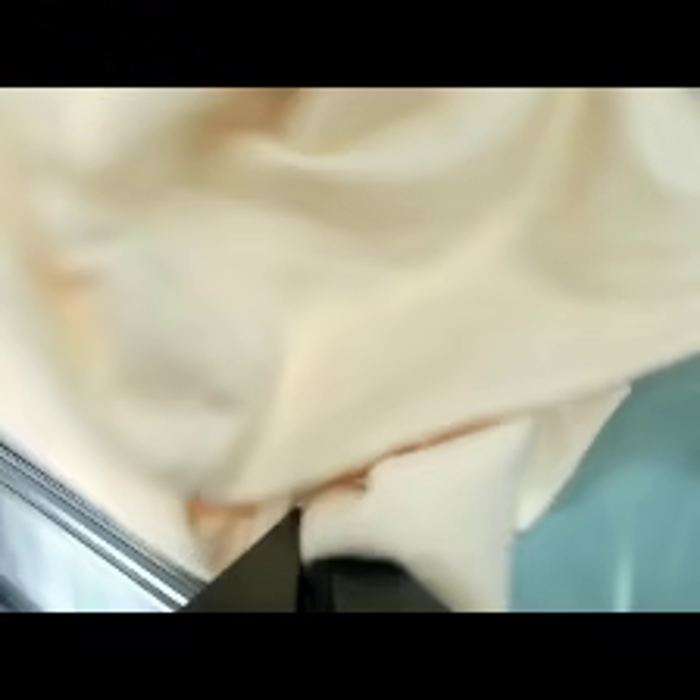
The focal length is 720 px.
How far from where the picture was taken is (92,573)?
490mm

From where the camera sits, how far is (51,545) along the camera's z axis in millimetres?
521

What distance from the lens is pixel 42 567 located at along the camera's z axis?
1.781 ft

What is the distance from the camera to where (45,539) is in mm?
524
